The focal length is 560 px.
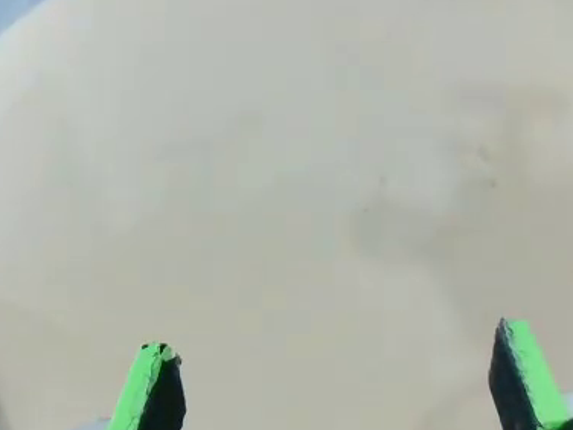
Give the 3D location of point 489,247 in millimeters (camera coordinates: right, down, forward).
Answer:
(142, 22, 370)

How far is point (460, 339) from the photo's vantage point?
14.93 inches

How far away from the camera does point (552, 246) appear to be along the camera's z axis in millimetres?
355

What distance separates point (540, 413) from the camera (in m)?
0.099

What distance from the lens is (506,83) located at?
35.7 centimetres

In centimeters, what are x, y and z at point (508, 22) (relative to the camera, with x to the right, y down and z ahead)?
(15.5, -13.5, 35.2)

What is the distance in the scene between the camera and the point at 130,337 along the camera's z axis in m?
0.479

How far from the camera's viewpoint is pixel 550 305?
35.7 centimetres

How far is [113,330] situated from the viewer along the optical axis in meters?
0.486

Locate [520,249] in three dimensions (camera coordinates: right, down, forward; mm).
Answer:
(162, 23, 363)

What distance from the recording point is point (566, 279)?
13.88 inches

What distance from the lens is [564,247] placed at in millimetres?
352
